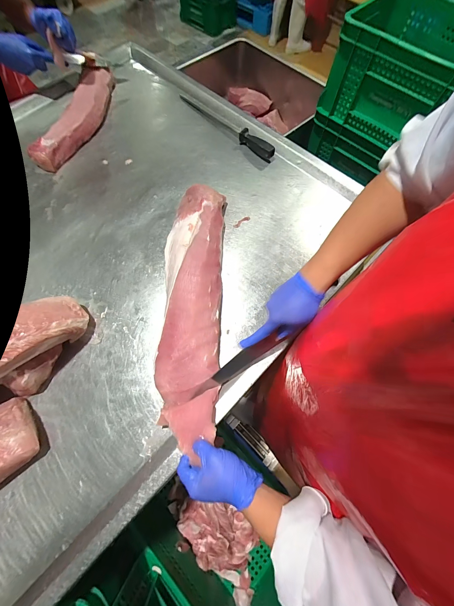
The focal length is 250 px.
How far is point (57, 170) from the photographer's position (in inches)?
29.63

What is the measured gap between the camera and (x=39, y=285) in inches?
23.73

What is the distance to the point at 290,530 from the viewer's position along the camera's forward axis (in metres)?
0.311

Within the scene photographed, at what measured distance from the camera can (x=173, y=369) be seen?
0.488 meters

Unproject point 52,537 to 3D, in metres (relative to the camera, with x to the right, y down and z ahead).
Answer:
(-0.304, 0.407, 0.437)

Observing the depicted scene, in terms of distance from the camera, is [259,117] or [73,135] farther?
[259,117]

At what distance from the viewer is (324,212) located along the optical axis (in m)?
0.679

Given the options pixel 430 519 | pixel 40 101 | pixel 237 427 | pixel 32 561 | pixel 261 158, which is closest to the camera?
pixel 430 519

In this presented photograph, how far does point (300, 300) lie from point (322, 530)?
29.7 centimetres

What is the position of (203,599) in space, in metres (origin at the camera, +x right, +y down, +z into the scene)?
(-0.067, 0.834, 0.705)

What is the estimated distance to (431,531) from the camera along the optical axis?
152mm

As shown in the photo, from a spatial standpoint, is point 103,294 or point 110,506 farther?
point 103,294

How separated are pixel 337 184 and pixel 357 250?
41.7 cm

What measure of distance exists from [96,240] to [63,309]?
22.5 centimetres

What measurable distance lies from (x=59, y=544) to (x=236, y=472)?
1.155 feet

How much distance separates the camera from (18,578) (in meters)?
0.417

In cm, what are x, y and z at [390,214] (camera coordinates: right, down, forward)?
(22.7, -12.2, 34.7)

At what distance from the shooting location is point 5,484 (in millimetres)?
462

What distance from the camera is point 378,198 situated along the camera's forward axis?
1.171 feet

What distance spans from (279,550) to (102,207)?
0.805m

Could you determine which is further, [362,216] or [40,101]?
[40,101]

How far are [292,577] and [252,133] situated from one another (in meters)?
0.946

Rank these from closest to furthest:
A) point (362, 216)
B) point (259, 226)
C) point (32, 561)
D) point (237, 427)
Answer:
point (362, 216)
point (32, 561)
point (259, 226)
point (237, 427)
